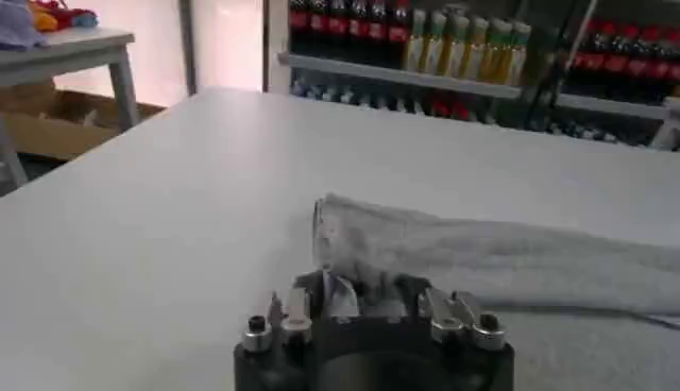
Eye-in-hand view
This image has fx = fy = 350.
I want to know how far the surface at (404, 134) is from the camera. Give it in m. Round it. 0.50 metres or so.
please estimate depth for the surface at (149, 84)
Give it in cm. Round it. The depth is 206 centimetres.
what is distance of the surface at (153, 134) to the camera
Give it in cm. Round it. Estimated at 41 centimetres.
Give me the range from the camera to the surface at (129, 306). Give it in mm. Around 201 millimetres.
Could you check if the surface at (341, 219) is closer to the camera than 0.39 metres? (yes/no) yes
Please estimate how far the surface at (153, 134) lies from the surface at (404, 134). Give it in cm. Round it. Somewhere around 32 centimetres.
